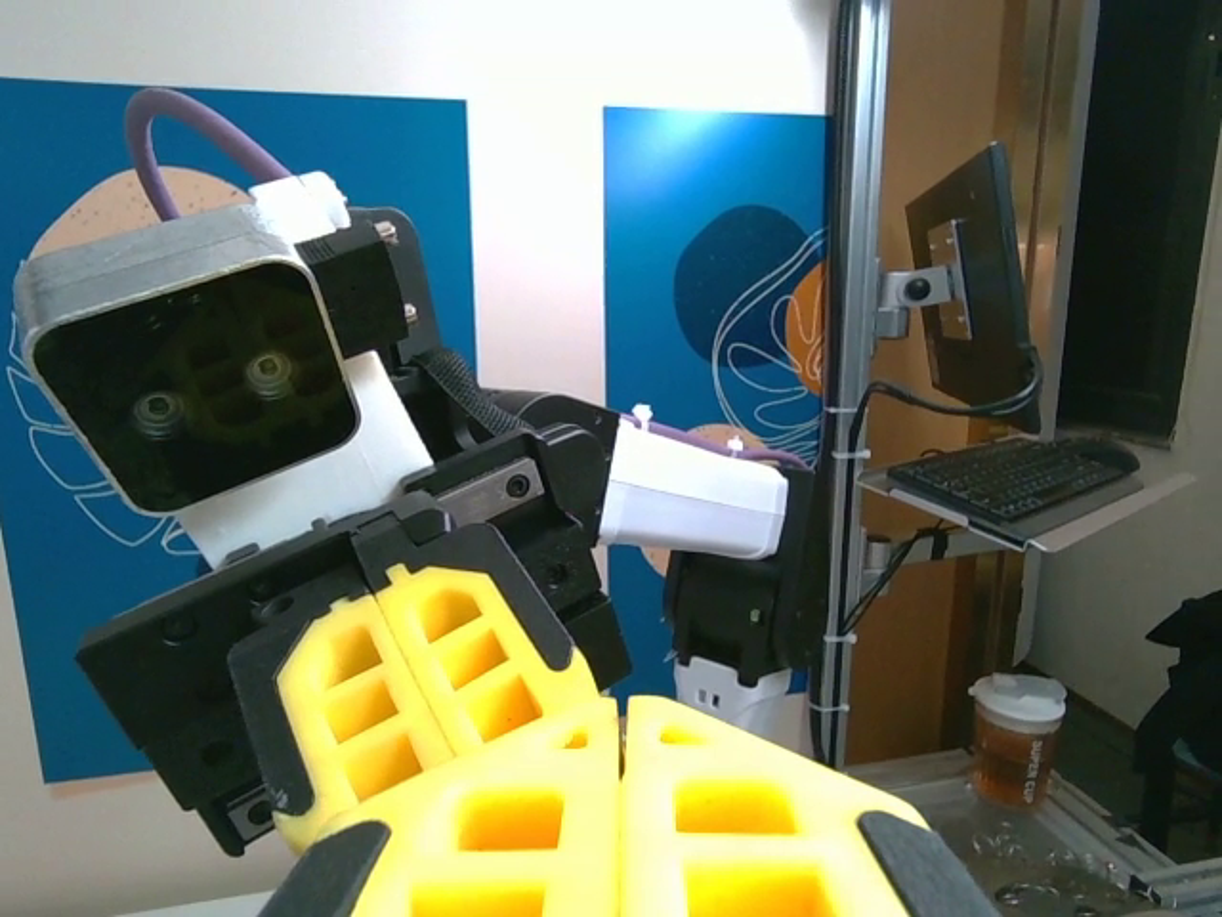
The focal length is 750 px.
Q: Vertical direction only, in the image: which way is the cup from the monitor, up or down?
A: down
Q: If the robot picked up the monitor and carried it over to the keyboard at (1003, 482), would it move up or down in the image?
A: down
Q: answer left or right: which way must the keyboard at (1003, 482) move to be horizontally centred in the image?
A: left
